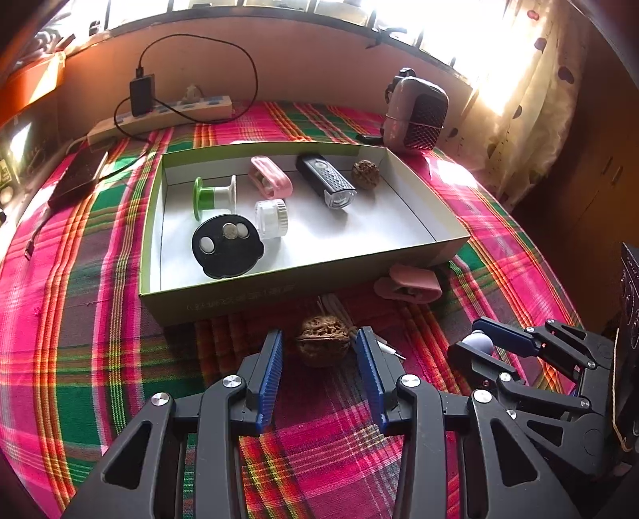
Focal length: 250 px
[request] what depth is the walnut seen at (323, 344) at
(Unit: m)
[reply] Depth: 0.117 metres.
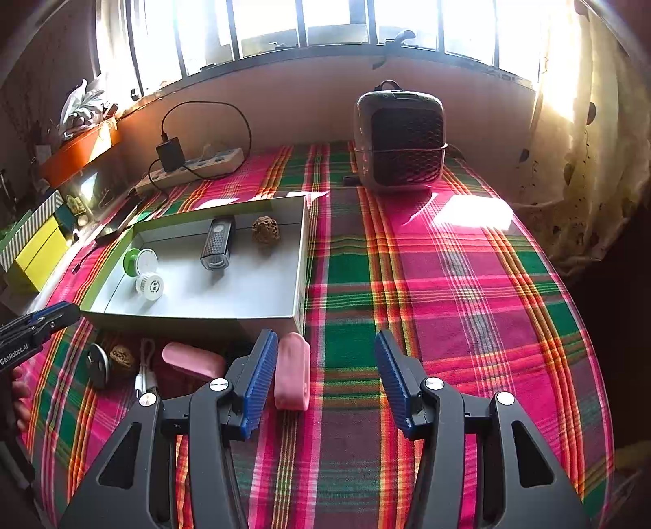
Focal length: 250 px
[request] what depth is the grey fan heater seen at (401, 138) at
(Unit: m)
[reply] Depth: 0.249 metres.
